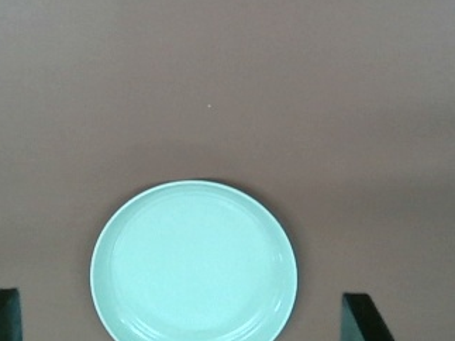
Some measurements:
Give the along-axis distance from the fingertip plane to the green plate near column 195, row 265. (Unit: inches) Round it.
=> 14
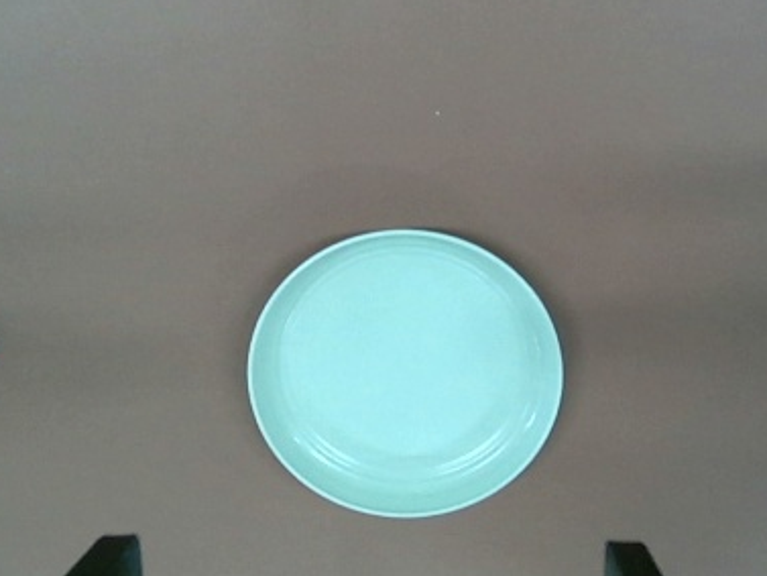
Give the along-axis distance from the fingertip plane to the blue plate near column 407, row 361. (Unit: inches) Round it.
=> 14
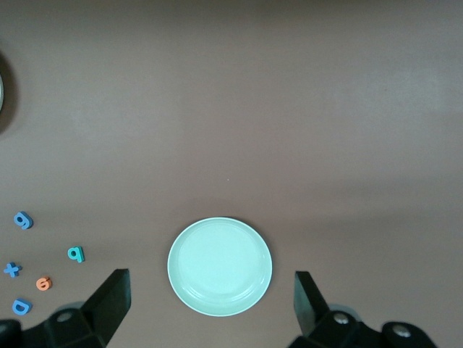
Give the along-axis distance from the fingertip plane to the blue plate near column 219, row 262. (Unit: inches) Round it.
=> 15
